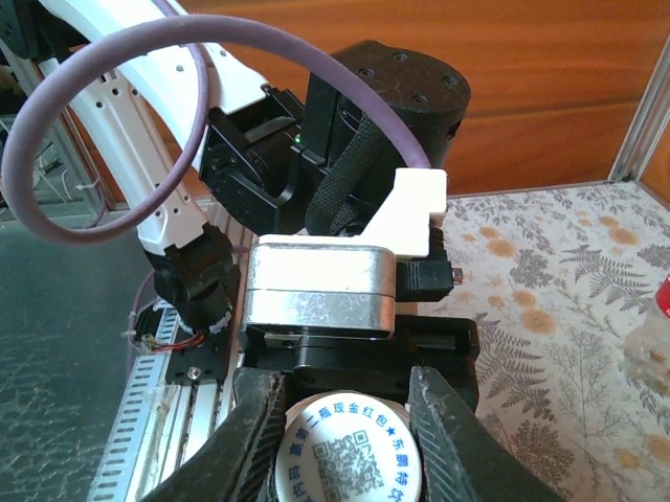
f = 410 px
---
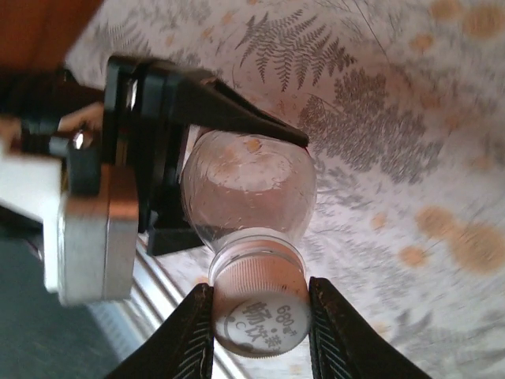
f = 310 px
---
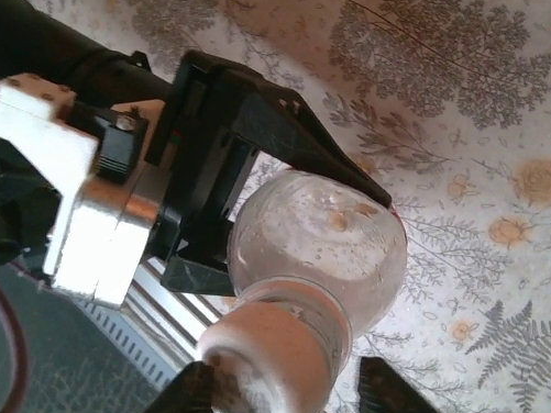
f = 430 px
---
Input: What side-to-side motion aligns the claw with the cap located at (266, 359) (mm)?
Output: left: 4 millimetres
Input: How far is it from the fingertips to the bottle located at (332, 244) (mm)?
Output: 60 millimetres
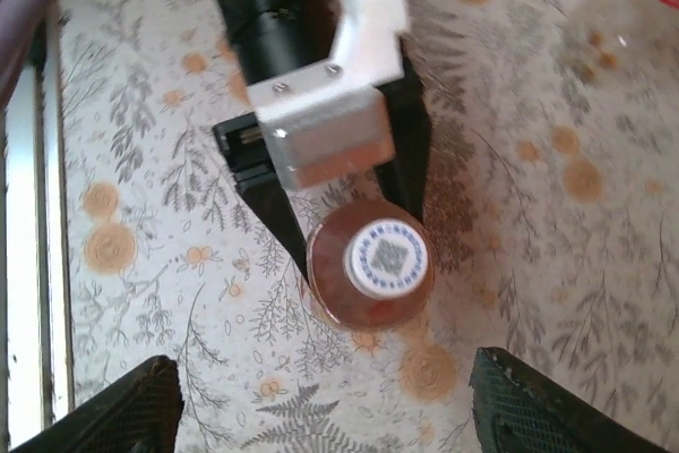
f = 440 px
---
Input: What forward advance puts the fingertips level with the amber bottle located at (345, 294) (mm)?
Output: 91 millimetres
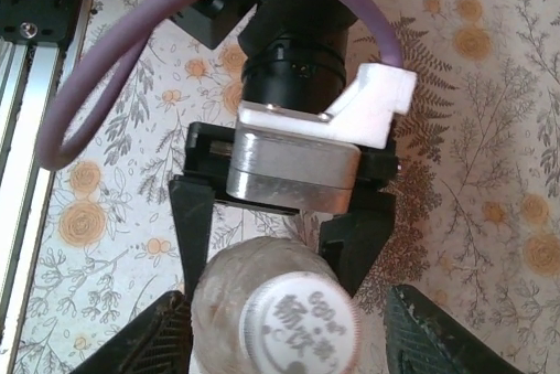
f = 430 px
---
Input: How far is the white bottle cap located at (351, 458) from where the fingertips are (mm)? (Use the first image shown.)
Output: 19 millimetres
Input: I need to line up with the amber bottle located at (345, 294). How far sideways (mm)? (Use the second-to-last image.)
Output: right: 10 millimetres
